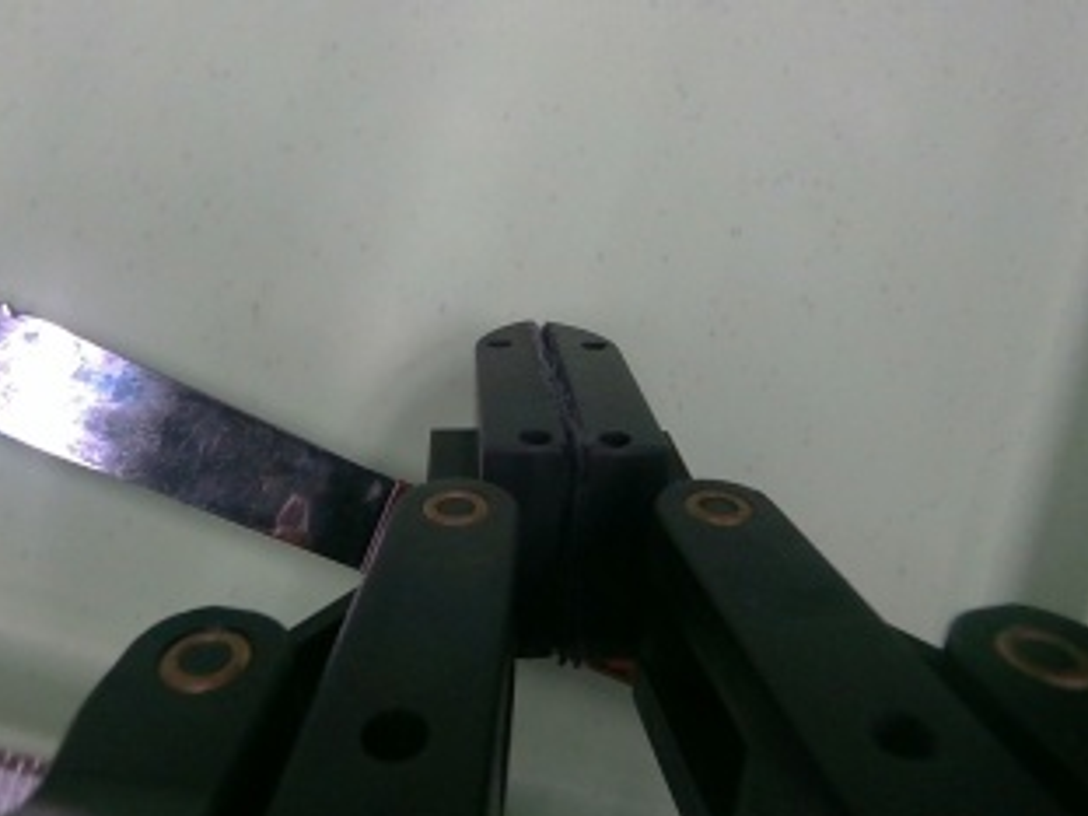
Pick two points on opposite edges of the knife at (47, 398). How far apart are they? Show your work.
True size ~ 1.5 cm
Opposite edges: (28, 442), (75, 336)
Size in pixels = sqrt((75 - 28)**2 + (442 - 336)**2) = 116 px
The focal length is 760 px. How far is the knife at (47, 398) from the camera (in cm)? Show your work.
Distance = focal length * true size / size in pixels = 760 * 1.5 / 116 = 9.8 cm
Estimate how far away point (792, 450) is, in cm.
12.0
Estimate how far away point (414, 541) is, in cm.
7.0
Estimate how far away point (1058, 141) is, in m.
0.128
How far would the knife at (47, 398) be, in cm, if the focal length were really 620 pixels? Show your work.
Distance = focal length * true size / size in pixels = 620 * 1.5 / 116 = 8.0 cm
